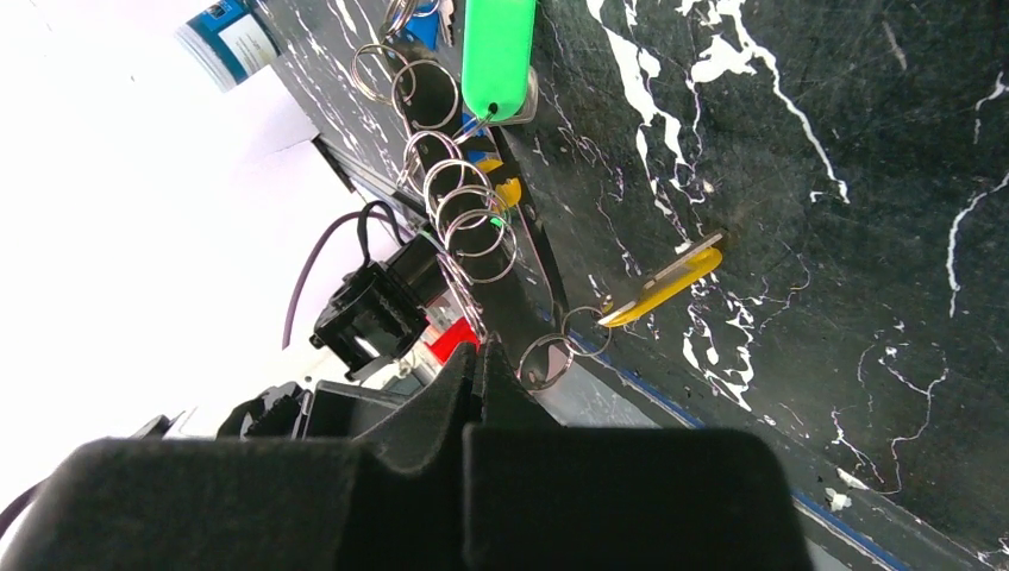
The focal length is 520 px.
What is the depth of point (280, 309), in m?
0.77
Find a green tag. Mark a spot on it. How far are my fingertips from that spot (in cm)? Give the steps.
Where the fingertips would meet: pixel (478, 352), depth ≈ 14.9 cm
Green tag: pixel (488, 101), depth ≈ 17.3 cm
Forward = object depth - fingertip depth = 17.3 - 14.9 = 2.4 cm
Right of the fingertips ≈ 0.2 cm
Down from the fingertips ≈ -8.1 cm
Straight-line distance = √(forward² + right² + down²) = √(2.4² + 0.2² + (-8.1)²) = 8.5 cm
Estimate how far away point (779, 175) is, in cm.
13.9
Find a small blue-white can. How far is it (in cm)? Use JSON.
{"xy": [225, 38], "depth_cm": 47.1}
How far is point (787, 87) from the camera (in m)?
0.12
